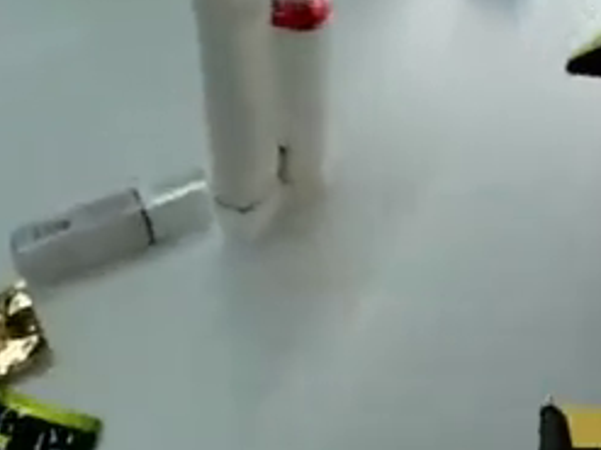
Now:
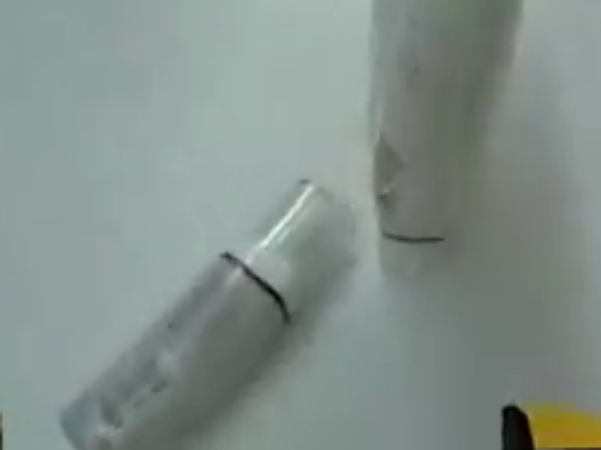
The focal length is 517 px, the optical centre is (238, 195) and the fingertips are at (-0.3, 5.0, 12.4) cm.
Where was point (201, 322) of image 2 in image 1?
[104, 218]
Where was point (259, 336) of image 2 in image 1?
[132, 242]
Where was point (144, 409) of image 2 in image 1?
[49, 240]
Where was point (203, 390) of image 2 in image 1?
[86, 248]
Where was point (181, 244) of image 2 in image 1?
[120, 176]
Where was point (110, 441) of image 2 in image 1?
[24, 254]
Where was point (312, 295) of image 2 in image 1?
[175, 233]
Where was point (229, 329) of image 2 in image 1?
[114, 222]
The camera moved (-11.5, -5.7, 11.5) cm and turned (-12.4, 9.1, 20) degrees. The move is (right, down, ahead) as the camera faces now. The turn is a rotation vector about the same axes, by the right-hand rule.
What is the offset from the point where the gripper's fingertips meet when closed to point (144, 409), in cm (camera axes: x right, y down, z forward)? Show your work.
In image 1: (49, 240)
Lens distortion: large, but it has little effect on this depth
With the camera's turn undone = (49, 240) rotated by (12.4, -9.1, -20) degrees = (-37, 210)
Parallax in y = 210 - 409 = -199 px
Pixels from centre = 210 - 195 = 15 px
Depth = (focal length * move down - pixels from centre * move ahead) / parallax = (517 * (-5.7) - 15 * 11.5) / (-199) = (-2946.9 - 172.5) / (-199) = -3119.4 / (-199) = 15.7 cm
Right of the camera ≈ -3.1 cm
Down from the camera ≈ 7.0 cm
From the fingertips = (right, down, depth) - fingertips = (-3.1, 7.0, 15.7) - (-0.3, 5.0, 12.4) = (-2.8, 2.0, 3.3) cm
Between the fingers? no
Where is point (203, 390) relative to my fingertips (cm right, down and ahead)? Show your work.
In image 1: (86, 248)
Lens distortion: small
With the camera's turn undone = (86, 248) rotated by (12.4, -9.1, -20) degrees = (5, 204)
Parallax in x = 5 - 203 = -198 px
Pixels from centre = 5 - 238 = -233 px
Depth = (focal length * move right - pixels from centre * move ahead) / parallax = (517 * (-11.5) - (-233) * 11.5) / (-198) = (-5945.5 - (-2679.5)) / (-198) = -3266 / (-198) = 16.5 cm
Right of the camera ≈ -1.2 cm
Down from the camera ≈ 6.5 cm
From the fingertips = (right, down, depth) - fingertips = (-1.2, 6.5, 16.5) - (-0.3, 5.0, 12.4) = (-0.9, 1.5, 4.1) cm
Between the fingers? no
